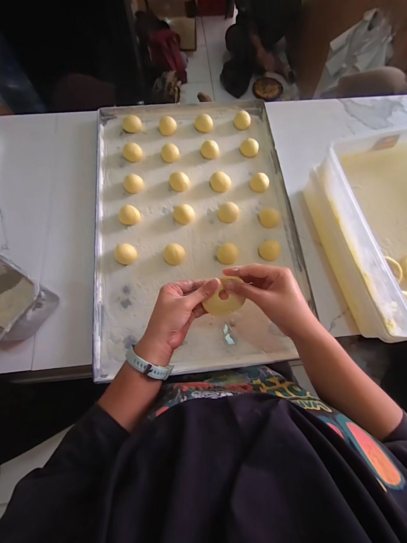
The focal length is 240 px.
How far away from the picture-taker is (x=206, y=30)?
184.9cm

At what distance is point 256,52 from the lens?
1584 mm

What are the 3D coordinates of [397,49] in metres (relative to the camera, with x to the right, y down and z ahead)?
(0.762, -0.874, 0.944)

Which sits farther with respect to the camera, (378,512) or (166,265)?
(166,265)

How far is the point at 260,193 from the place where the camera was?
0.542 metres

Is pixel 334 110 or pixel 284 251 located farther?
pixel 334 110

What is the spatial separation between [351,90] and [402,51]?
34.7 centimetres

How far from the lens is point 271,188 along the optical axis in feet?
1.793

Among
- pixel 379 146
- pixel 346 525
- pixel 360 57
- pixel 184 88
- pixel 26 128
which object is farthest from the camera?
pixel 184 88

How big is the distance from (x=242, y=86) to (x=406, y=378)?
197.5 cm

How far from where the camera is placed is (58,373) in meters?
0.680

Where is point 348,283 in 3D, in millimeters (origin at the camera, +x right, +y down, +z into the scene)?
(273, 23, 453)

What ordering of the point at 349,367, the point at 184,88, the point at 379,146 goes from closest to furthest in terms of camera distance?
the point at 349,367, the point at 379,146, the point at 184,88

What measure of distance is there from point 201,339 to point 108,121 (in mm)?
559

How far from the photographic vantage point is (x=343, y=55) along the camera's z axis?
111.6 centimetres

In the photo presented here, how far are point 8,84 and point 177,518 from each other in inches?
72.00

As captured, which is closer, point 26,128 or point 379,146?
point 379,146

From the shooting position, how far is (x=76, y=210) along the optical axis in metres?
0.503

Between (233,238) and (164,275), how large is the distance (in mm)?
162

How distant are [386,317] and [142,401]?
0.391m

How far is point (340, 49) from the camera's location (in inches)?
43.95

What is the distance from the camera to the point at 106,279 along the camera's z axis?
0.474 metres

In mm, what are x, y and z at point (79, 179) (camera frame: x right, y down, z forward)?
(-276, -205, 534)
